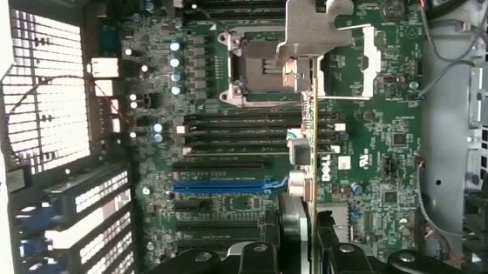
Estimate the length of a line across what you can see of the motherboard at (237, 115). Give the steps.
Physical size ~ 28.2 cm
Endpoints: (129, 119), (420, 109)
Size in pixels = sqrt((420 - 129)**2 + (119 - 109)**2) = 291 px
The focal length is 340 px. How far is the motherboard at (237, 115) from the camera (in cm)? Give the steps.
Distance from the camera = focal length * physical size / size in pixels = 340 * 28.2 / 291 = 32.9 cm
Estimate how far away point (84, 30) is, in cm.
29.9
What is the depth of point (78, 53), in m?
0.290
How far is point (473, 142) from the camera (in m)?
0.345
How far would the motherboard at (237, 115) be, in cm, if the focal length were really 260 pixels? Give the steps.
Distance from the camera = focal length * physical size / size in pixels = 260 * 28.2 / 291 = 25.2 cm
